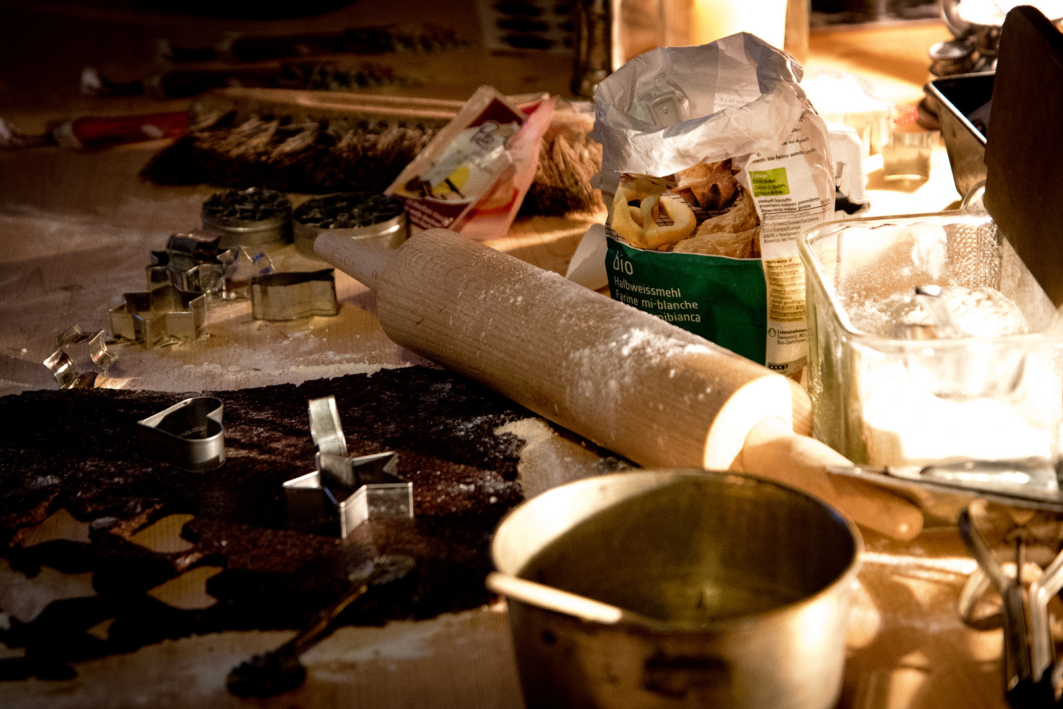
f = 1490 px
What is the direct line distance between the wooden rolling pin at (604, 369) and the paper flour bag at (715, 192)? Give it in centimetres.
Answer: My estimate is 13.8 cm.
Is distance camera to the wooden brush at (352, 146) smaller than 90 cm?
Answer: no
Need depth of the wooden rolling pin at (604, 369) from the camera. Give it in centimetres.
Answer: Somewhere near 74.3 cm.
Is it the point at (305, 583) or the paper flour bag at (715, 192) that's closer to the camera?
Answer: The point at (305, 583), by the look of it.
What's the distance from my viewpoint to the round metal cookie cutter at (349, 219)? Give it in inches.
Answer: 40.9 in or so.
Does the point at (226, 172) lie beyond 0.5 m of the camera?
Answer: yes
